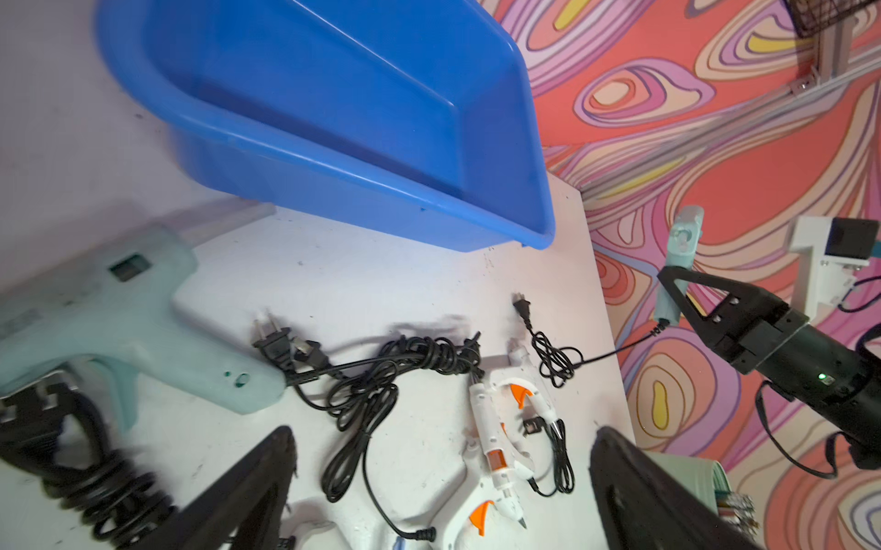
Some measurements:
After a horizontal flip of this photo, the gripper would be on which side of the teal glue gun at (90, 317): right or left?
=> left
In the unaltered camera image, is the teal glue gun to the left or right of the gripper?
=> left
